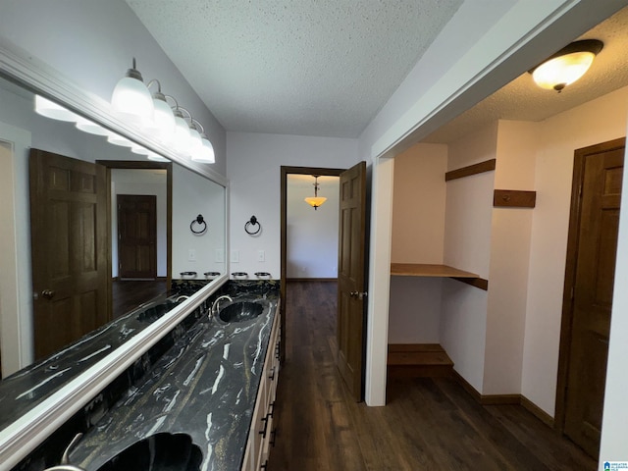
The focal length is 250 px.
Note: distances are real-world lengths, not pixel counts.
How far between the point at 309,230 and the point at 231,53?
17.1ft

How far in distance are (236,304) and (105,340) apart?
119 centimetres

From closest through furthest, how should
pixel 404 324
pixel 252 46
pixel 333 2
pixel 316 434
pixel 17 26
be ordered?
1. pixel 17 26
2. pixel 333 2
3. pixel 252 46
4. pixel 316 434
5. pixel 404 324

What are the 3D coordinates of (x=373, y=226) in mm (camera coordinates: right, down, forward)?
(503, -79, 2115)

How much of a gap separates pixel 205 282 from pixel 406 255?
2.08 meters

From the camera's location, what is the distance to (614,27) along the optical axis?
1070 mm

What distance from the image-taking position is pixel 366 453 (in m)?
1.71

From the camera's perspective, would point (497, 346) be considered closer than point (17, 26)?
No

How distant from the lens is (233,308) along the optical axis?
7.11ft

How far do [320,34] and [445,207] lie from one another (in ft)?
7.41

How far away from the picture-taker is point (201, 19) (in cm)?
110

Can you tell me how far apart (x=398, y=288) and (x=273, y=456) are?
6.22 feet

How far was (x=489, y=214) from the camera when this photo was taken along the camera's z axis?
217cm

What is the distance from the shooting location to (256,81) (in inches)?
63.2

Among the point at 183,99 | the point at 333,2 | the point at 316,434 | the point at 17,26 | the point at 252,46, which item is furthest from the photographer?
the point at 316,434

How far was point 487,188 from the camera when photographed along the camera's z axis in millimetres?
2203

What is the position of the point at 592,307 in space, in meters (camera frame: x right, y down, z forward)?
(1.92, 0.50, 1.72)

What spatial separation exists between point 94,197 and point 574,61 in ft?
7.33

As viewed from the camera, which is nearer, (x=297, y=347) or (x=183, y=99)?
(x=183, y=99)

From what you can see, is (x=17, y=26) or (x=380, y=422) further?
(x=380, y=422)

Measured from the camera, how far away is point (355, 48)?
129 cm

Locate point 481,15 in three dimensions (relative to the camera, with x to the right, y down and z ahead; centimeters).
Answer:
(59, -78, 88)

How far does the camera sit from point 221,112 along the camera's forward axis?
207cm
